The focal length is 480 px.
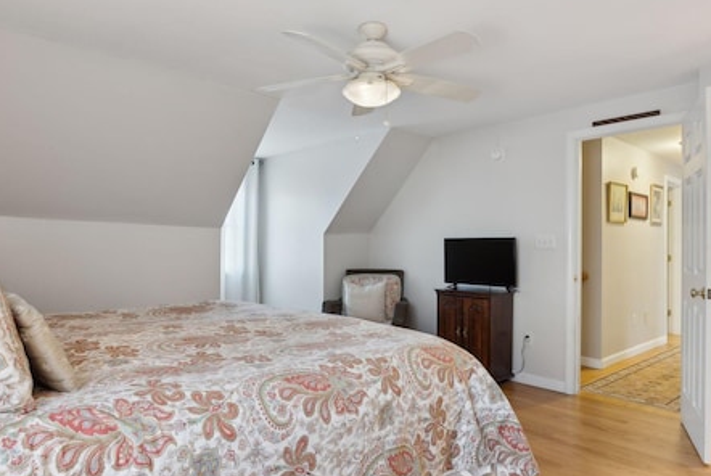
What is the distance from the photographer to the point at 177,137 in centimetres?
346

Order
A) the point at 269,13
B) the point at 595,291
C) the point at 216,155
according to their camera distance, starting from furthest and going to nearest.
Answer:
the point at 595,291, the point at 216,155, the point at 269,13

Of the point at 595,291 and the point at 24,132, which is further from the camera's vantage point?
the point at 595,291

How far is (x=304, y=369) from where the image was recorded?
158 cm

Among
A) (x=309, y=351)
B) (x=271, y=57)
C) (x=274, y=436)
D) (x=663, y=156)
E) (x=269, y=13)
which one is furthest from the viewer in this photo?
(x=663, y=156)

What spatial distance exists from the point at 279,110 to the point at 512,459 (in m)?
3.08

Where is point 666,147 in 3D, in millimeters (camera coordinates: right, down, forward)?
(3374, -983, 5352)

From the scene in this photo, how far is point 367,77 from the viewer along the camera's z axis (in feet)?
7.90

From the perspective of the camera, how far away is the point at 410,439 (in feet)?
5.57

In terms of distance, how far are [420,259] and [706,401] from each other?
279 cm

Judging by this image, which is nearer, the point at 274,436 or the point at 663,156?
the point at 274,436

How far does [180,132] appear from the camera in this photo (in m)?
3.44

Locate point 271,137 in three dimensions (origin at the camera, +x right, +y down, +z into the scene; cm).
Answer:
(-86, -101, 486)

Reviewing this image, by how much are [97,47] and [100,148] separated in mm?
790

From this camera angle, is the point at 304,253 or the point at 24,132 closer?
the point at 24,132

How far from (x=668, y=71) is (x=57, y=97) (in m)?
3.77

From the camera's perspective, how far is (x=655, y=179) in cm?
557

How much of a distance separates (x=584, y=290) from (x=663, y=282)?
1.73m

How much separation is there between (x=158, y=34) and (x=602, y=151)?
13.1 ft

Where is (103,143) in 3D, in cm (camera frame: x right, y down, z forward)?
(-171, -64, 323)

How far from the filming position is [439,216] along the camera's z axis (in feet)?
16.0

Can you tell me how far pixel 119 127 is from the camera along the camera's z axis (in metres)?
3.19

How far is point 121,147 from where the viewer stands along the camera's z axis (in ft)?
10.9
